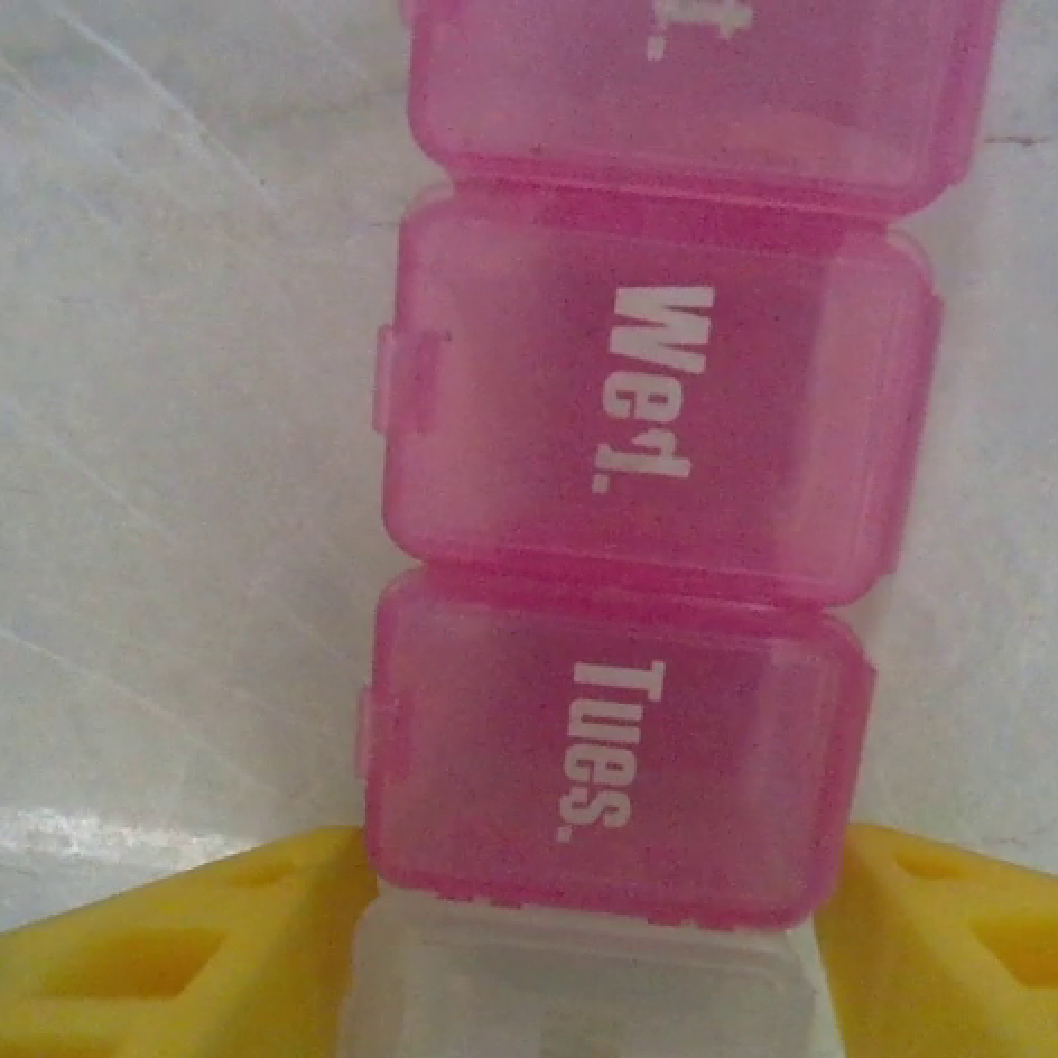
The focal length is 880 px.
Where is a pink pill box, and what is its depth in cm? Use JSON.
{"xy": [624, 752], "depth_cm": 7.1}
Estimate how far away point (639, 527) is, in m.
0.067
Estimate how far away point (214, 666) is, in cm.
9.4
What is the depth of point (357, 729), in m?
0.095
